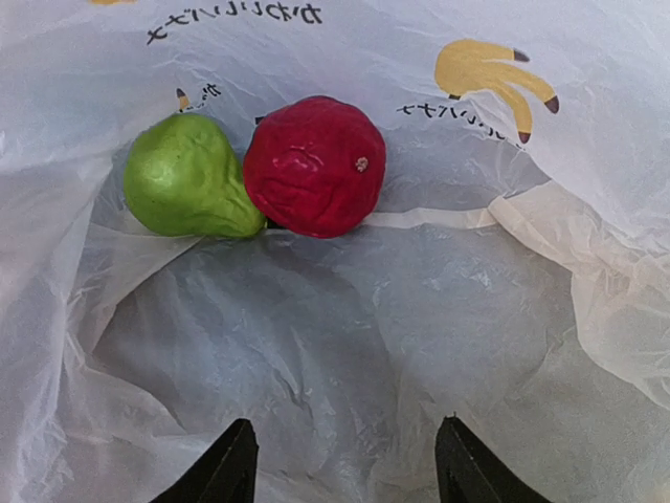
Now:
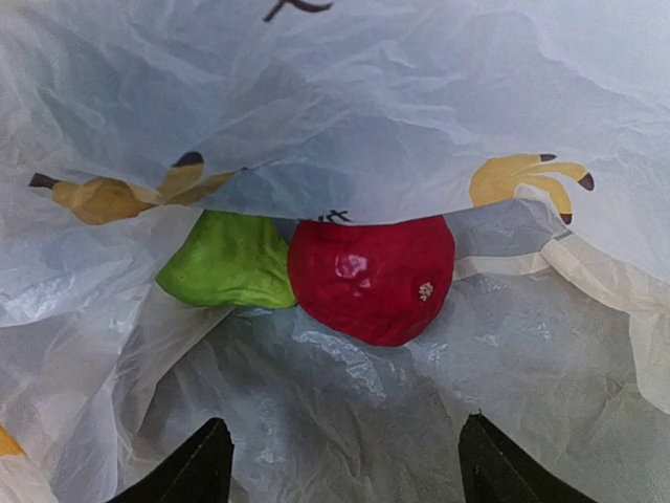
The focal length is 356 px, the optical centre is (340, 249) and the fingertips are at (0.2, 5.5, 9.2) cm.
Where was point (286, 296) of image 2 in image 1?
[247, 222]
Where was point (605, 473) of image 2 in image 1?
[542, 423]
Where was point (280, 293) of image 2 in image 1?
[241, 221]
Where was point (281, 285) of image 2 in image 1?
[242, 212]
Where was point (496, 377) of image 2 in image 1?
[435, 318]
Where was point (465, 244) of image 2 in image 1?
[416, 197]
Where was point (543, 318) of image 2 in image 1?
[485, 267]
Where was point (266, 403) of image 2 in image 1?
[218, 330]
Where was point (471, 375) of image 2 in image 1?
[411, 314]
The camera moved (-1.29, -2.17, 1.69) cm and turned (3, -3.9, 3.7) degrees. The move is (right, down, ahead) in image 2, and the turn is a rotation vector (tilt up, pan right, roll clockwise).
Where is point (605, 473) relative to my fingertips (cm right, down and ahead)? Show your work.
In image 1: (542, 423)
Lens distortion: too large to triangulate
Depth by eye ≈ 11.7 cm
Right of the camera ≈ 13.2 cm
Down from the camera ≈ 11.1 cm
Offset = (right, down, depth) - fingertips = (13.2, 11.1, 11.7) - (0.2, 5.5, 9.2) = (13.0, 5.6, 2.5) cm
Between the fingers? no
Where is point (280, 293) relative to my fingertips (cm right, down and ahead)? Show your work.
In image 1: (241, 221)
Lens distortion: small
Without the rotation = (241, 221) rotated by (-3, 3.9, -3.7) degrees = (266, 246)
Disparity in y = 246 - 293 = -47 px
Pixels from centre = 246 - 249 = -3 px
Depth = (focal length · move down - pixels from centre · move ahead) / disparity = (356 · (-2.17) - (-3) · 1.69) / (-47) = (-772.52 - (-5.07)) / (-47) = -767.45 / (-47) = 16.3 cm
Right of the camera = (x - centre x) · depth / focal length = (280 - 340) · 16.3 / 356 = -2.7 cm
Down from the camera = (y - centre y) · depth / focal length = (293 - 249) · 16.3 / 356 = 2.0 cm
Offset = (right, down, depth) - fingertips = (-2.7, 2.0, 16.3) - (0.2, 5.5, 9.2) = (-2.9, -3.5, 7.1) cm
Between the fingers? no
